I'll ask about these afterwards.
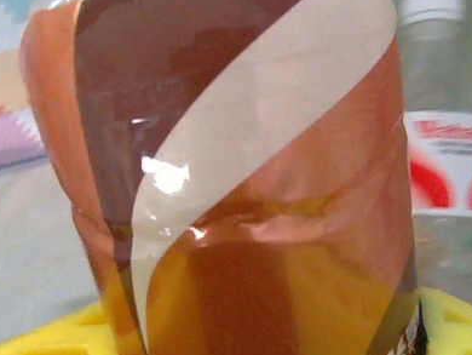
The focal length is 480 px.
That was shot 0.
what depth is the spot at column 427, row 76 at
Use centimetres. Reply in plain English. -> The spot at column 427, row 76 appears at a camera distance of 24.9 cm.
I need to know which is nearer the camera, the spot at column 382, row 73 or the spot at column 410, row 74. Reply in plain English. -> Between the spot at column 382, row 73 and the spot at column 410, row 74, the one that comes first in depth is the spot at column 382, row 73.
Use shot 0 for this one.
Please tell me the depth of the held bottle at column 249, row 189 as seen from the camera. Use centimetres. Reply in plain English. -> The camera is separated from the held bottle at column 249, row 189 by 5.6 cm.
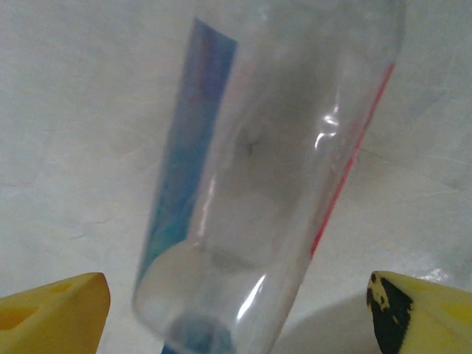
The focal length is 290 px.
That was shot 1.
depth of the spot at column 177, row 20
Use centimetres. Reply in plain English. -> The spot at column 177, row 20 lies at roughly 11.7 cm from the camera.
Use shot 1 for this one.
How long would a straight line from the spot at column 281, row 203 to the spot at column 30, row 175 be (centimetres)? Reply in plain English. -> Straight-line distance, the spot at column 281, row 203 to the spot at column 30, row 175: 13.5 cm.
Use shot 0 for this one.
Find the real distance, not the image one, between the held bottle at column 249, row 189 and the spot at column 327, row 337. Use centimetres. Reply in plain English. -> As the crow flies, the held bottle at column 249, row 189 to the spot at column 327, row 337 is 2.2 cm.
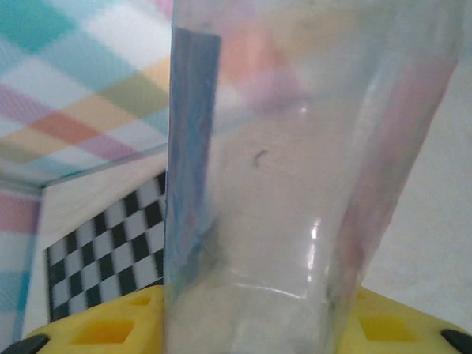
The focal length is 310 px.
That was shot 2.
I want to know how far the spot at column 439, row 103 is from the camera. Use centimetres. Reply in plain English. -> The distance between the lens and the spot at column 439, row 103 is 37.9 cm.
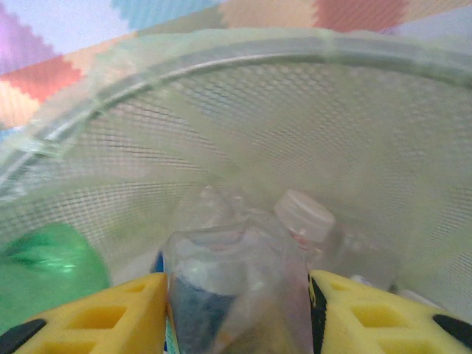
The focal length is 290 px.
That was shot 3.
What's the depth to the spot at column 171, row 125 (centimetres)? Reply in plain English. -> Along the camera's viewing axis, the spot at column 171, row 125 is 13.7 cm out.
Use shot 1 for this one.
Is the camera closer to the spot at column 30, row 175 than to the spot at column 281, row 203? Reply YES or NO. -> NO
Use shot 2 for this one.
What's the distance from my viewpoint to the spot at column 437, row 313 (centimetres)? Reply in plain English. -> In camera coordinates, the spot at column 437, row 313 has a depth of 32.1 cm.
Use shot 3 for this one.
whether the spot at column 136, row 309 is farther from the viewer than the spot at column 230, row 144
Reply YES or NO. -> NO
